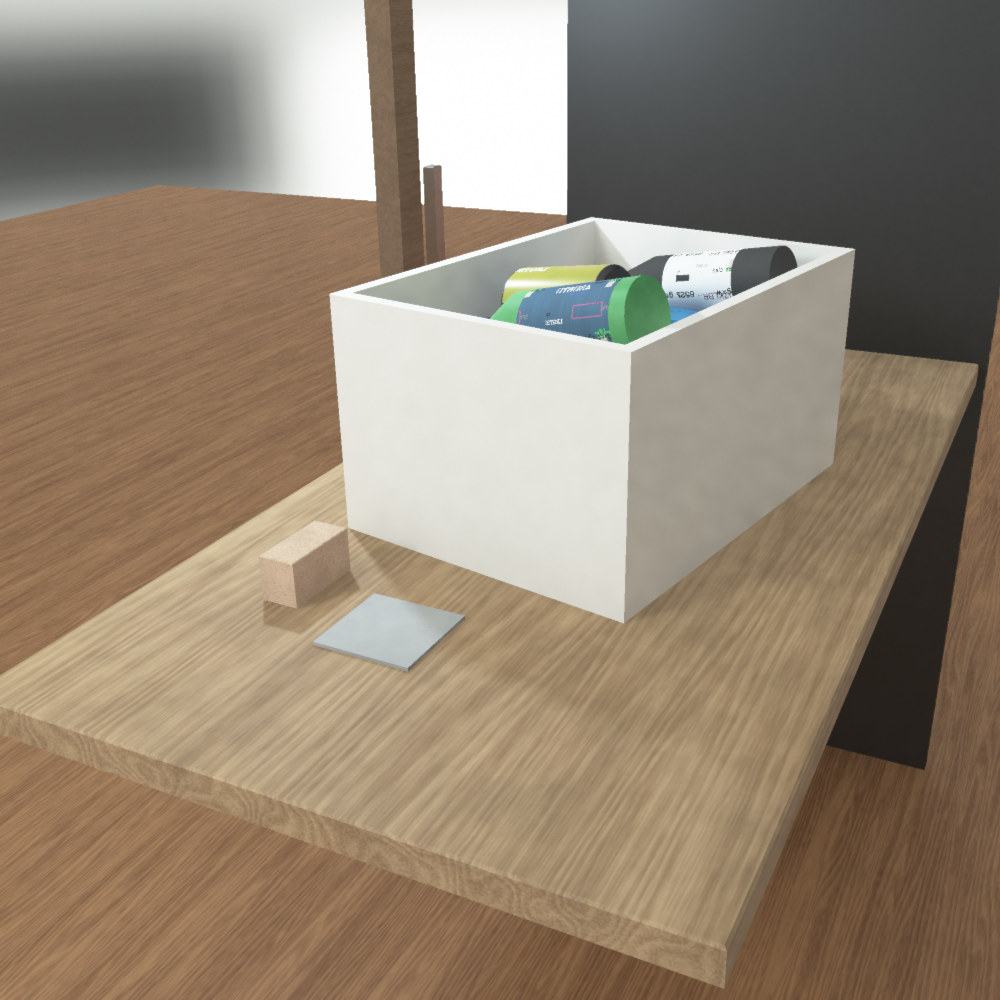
d_depth(the point at (613, 982), the box at (304, 564)) = 44.4 cm
camera proximity the point at (775, 173) vs the tile at (389, 631) = the tile at (389, 631)
the point at (122, 359)/the point at (488, 467) farther from lens = the point at (122, 359)
camera-to-point at (758, 447) distance = 104.7 cm
the tile at (389, 631) to the box at (304, 564) dist = 9.6 cm
